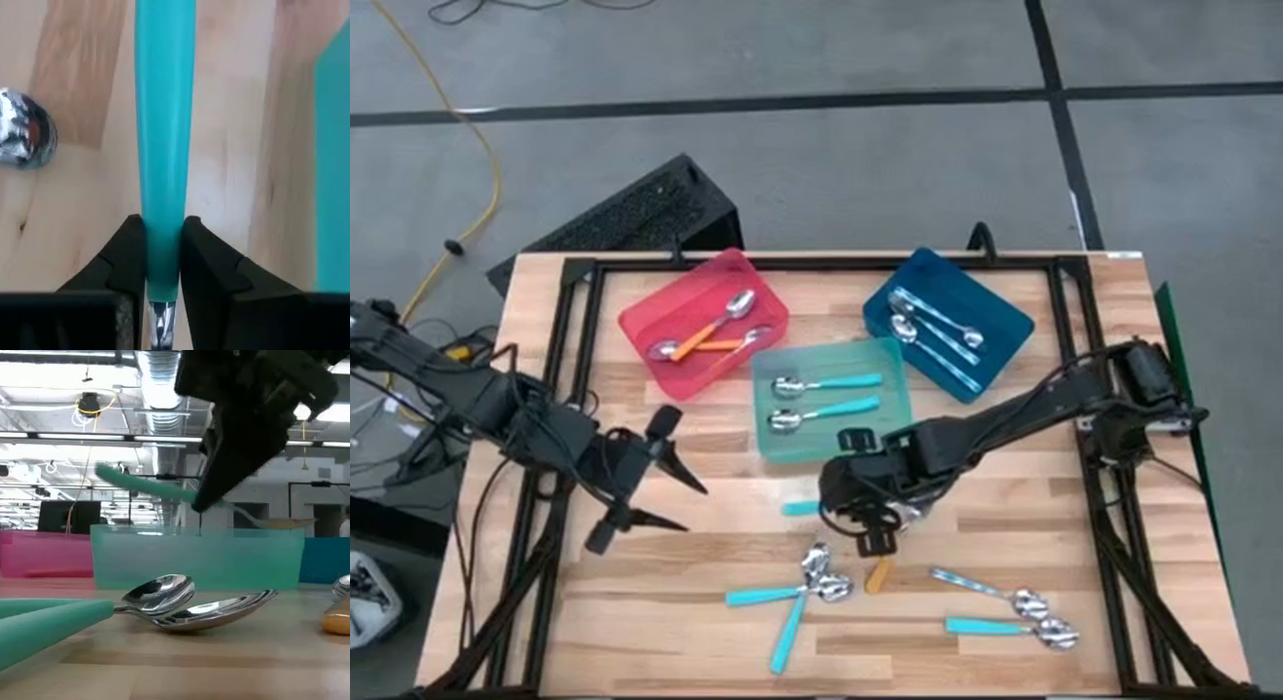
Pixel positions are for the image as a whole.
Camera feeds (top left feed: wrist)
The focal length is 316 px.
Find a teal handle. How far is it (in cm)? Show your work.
Pixel: (161, 238)
Edges: (139, 151), (188, 151)
Apparent size = 188 - 139 = 49 px
True size: about 1.4 cm
Depth = focal length * true size / apparent size = 316 * 1.4 / 49 = 9.0 cm
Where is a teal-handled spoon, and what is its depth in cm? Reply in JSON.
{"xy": [161, 117], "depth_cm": 8.3}
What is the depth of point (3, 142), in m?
0.155
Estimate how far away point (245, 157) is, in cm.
17.6
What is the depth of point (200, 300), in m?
0.077
